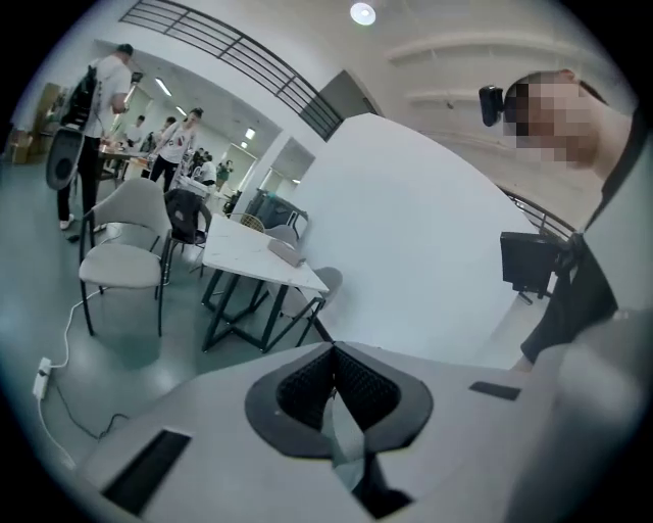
the table at column 242, row 246 depth estimate - 0.76 m.
camera range to the surface at column 194, row 241 - 1.05 m.
point-to-point distance the table at column 242, row 246–the surface at column 345, row 284 - 1.18 m.
